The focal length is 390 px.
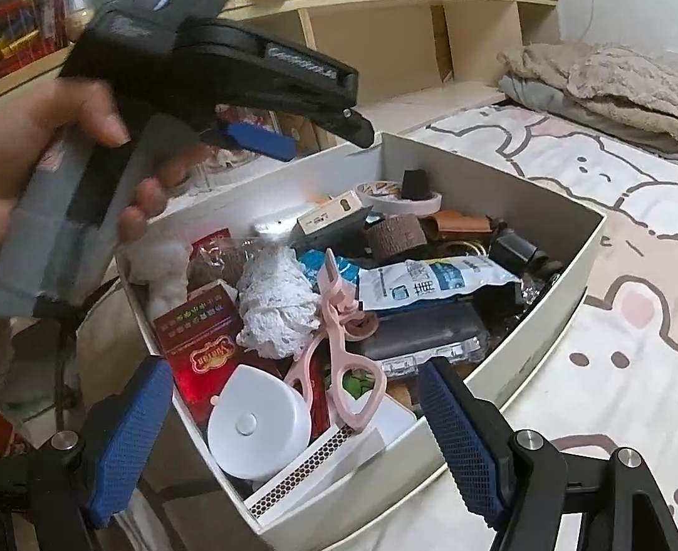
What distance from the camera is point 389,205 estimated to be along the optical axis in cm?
33.9

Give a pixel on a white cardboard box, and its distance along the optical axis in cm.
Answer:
[532,362], 23.9 cm

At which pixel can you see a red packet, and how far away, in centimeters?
(200,349), 22.0 centimeters

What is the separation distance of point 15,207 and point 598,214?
358 mm

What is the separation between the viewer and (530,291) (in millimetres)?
233

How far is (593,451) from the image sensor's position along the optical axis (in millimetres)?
213

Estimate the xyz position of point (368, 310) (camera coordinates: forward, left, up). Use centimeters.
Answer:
(21.0, -1.6, -1.9)

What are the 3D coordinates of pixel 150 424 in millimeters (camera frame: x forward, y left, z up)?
(93, 51, -42)

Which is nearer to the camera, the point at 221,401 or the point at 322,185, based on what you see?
the point at 221,401

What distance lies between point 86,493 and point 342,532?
0.14 metres

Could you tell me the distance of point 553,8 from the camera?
90.7cm

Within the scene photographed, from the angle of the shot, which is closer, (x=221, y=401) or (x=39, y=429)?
(x=221, y=401)

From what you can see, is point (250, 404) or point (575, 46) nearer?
point (250, 404)

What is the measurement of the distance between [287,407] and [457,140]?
2.040 feet

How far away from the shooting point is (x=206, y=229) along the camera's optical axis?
0.32 meters

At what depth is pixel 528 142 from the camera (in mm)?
636

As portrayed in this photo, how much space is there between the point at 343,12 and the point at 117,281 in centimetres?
77.0

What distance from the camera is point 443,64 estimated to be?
102.5 cm

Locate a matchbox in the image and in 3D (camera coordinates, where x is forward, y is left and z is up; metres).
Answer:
(313, 474), at (0.145, 0.009, -0.083)

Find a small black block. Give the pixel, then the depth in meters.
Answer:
[415, 186], 0.379 meters

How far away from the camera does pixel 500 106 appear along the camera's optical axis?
79.8 centimetres
